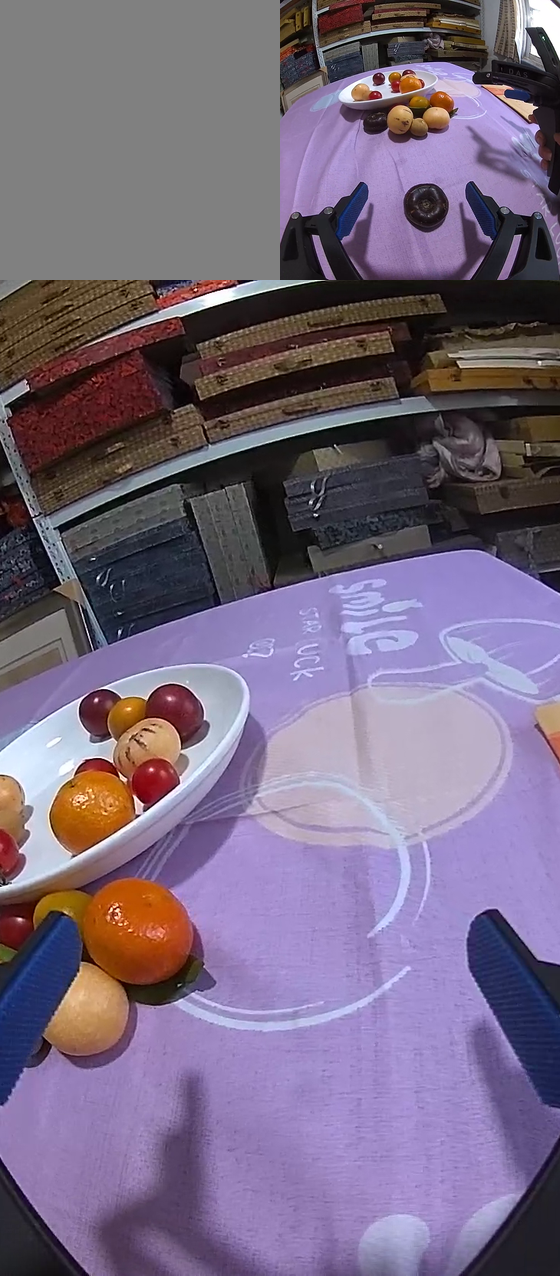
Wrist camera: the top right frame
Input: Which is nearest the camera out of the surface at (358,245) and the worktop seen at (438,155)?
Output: The surface at (358,245)
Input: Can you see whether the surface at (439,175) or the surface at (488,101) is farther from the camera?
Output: The surface at (488,101)
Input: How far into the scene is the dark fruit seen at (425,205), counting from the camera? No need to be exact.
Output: 111 millimeters
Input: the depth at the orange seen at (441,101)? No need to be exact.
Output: 226 millimeters
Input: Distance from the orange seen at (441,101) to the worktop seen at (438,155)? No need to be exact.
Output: 102 millimeters
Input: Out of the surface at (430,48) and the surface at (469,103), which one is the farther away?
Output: The surface at (430,48)
